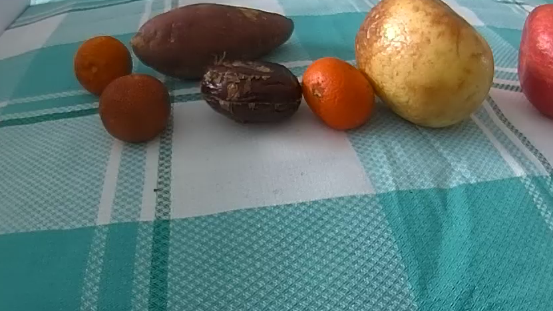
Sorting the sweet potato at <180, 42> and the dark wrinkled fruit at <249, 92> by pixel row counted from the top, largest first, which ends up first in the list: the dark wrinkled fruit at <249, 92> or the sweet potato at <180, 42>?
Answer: the dark wrinkled fruit
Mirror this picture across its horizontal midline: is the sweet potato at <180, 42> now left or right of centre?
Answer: left
